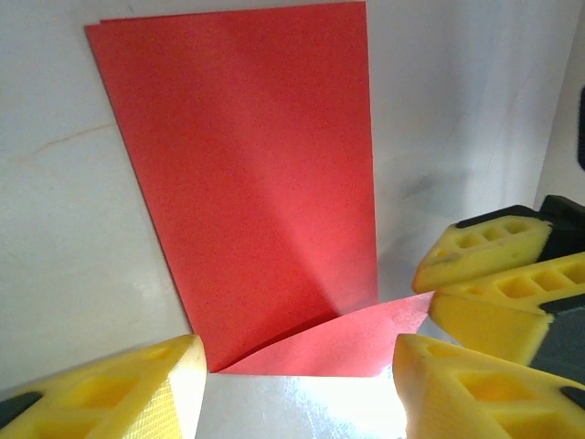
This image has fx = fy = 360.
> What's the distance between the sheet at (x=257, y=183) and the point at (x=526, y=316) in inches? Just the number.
4.0
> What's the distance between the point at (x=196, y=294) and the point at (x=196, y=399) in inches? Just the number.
1.1
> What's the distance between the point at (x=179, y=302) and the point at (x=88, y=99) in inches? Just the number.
2.3
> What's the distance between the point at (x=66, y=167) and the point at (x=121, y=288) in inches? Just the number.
1.3
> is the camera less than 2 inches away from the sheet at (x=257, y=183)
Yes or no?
no
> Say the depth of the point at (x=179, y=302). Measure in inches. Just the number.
4.1
